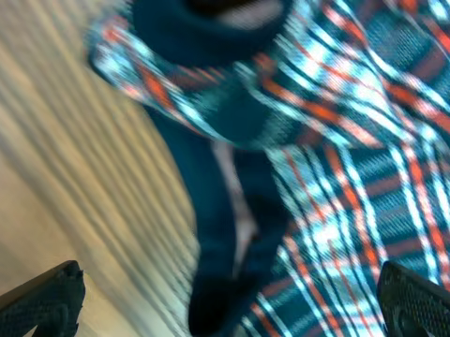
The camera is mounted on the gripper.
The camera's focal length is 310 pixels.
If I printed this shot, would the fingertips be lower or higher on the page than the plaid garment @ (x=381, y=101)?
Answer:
lower
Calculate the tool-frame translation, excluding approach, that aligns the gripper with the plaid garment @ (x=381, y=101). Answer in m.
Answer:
right by 0.072, up by 0.038
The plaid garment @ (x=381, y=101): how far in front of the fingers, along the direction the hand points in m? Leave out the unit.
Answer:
0.075
